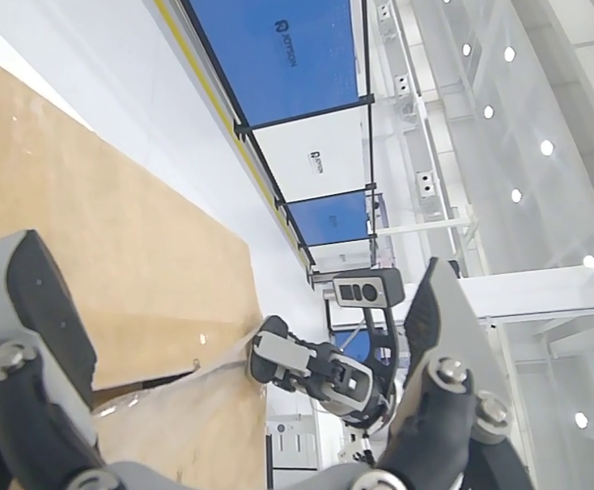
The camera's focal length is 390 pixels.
**Question:** How much distance separates the camera from the box at (114, 218)? Use metres. Digits only.
**Answer:** 0.18

**Question:** What's the range from the camera to the spot at pixel (273, 52)? Use metres. Digits only.
**Answer:** 2.64

**Question:** How far into the scene is the spot at pixel (324, 216), counting from the camera? Use metres. Digits only.
**Answer:** 5.05

**Question:** How far is the box at (114, 218) from the spot at pixel (252, 61)? Use metres. Digits only.
**Answer:** 2.82

**Question:** Give an estimate of the distance between the spot at pixel (150, 294) and the spot at pixel (324, 216). Use metres. Digits only.
**Answer:** 4.89

